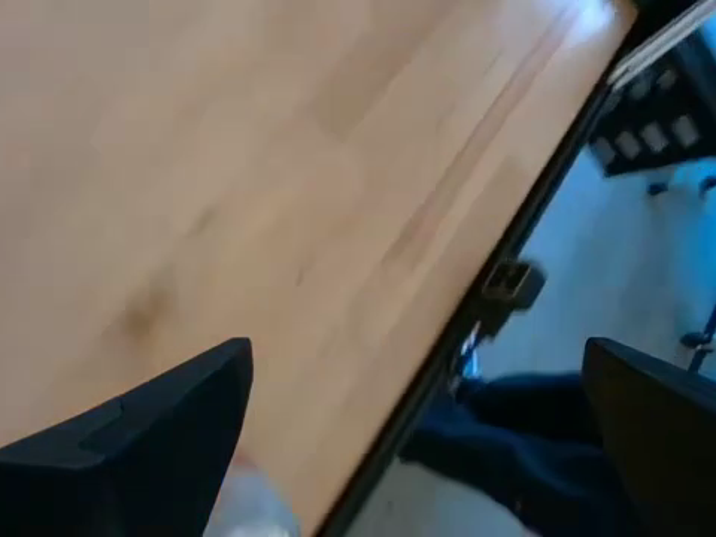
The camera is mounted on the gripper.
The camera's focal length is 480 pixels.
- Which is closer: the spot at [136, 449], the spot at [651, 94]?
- The spot at [136, 449].
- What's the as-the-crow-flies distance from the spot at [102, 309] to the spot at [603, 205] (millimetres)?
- 1833 mm.
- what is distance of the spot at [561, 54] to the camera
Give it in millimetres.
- 551 mm.
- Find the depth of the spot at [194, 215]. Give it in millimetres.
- 373 mm.
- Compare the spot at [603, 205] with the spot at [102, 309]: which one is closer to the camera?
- The spot at [102, 309].
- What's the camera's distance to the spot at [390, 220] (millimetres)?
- 448 mm.
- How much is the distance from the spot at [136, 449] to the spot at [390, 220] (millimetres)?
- 394 mm.
